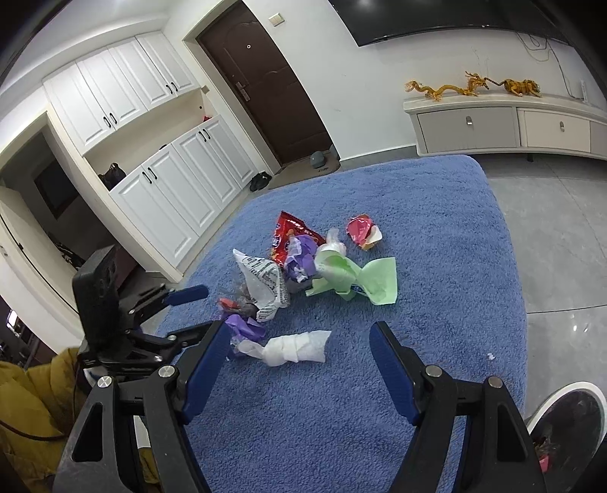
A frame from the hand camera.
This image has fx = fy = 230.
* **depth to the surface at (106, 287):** 17.9 centimeters
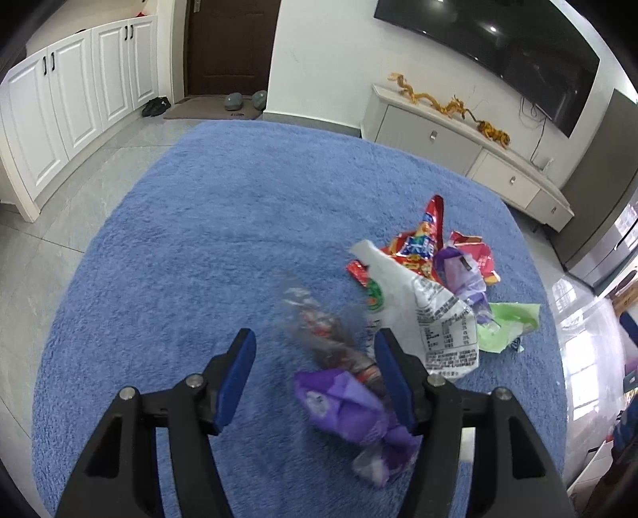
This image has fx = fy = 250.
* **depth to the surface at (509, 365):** 17.4 centimeters
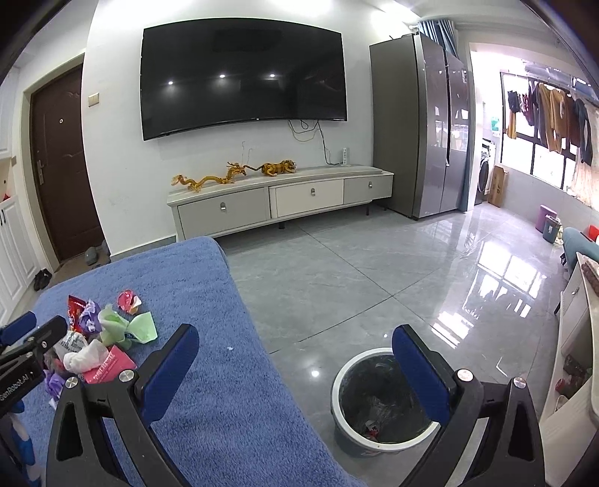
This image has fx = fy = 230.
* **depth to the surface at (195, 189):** 128.4 centimeters
